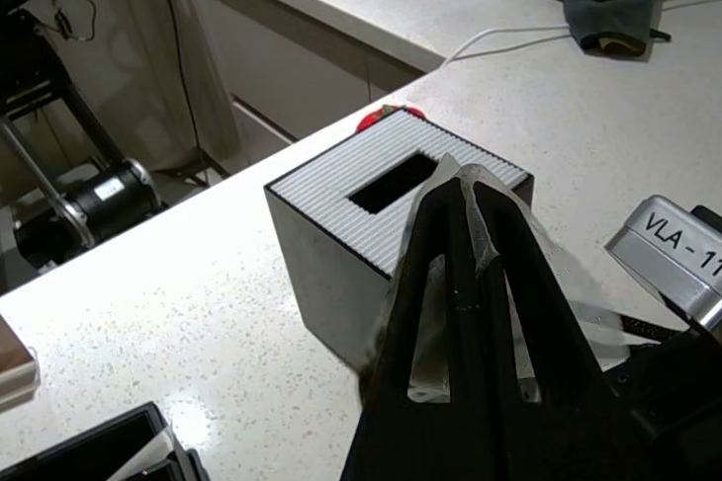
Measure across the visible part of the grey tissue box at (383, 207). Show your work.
Real span ≈ 17.6 cm
Edge pixels: (294, 295), (457, 136)
Apparent span = sqrt((457 - 294)^2 + (295 - 136)^2) = 228 px
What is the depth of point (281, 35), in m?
1.208
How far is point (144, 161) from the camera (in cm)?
184.2
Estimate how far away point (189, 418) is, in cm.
48.9
